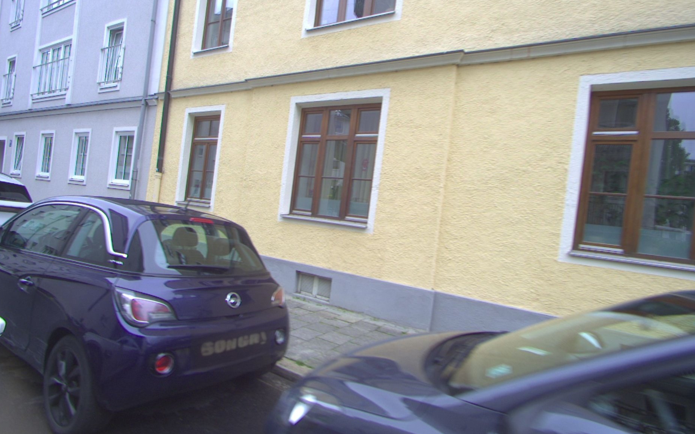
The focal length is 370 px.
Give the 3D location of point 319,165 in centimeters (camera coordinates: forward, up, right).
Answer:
(659, 87, -49)

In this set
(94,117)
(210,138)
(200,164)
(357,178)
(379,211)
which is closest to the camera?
(379,211)

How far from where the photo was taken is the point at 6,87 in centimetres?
1481

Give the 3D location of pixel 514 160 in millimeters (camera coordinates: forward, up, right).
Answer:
(4839, 704, 2196)

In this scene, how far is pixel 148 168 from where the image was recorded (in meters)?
9.34

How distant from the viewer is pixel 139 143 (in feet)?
30.7

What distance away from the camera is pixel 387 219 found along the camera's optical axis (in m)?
5.68

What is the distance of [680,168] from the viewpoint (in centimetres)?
448

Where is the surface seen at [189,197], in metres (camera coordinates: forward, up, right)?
(8.58, 0.43, -3.62)

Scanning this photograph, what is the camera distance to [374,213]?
5.81 metres

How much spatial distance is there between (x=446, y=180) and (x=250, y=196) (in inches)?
153

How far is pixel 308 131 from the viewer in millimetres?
7082

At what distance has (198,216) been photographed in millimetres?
8166

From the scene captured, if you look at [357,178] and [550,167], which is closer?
[550,167]

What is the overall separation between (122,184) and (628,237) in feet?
35.9

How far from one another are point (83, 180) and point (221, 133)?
597 centimetres

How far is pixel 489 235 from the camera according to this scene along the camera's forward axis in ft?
16.2

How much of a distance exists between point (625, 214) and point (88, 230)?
5714 mm

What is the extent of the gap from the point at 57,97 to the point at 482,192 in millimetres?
13703

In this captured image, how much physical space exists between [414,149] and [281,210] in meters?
2.70

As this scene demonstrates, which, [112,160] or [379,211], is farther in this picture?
[112,160]

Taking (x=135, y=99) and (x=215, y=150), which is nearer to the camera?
(x=215, y=150)

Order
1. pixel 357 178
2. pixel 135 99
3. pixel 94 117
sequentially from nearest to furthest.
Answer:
pixel 357 178 → pixel 135 99 → pixel 94 117
